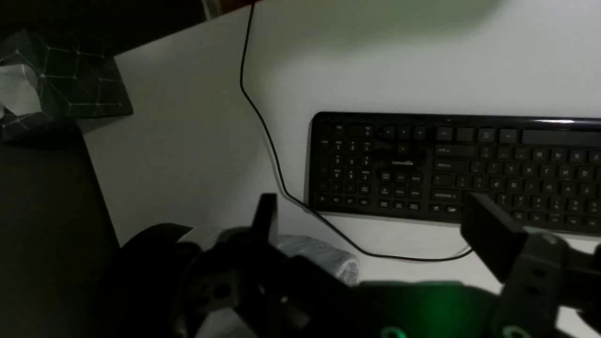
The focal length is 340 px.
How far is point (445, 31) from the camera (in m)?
0.427
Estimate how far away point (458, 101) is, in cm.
43.7
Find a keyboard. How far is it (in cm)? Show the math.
Pixel: (399, 163)
Opposite edges: (454, 222), (457, 115)
Span in pixels = √((457 − 454)² + (222 − 115)²) = 107 px
Real span ≈ 13.8 cm
Depth = focal length × real span / span in pixels = 340 × 13.8 / 107 = 43.9 cm
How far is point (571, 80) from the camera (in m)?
0.402
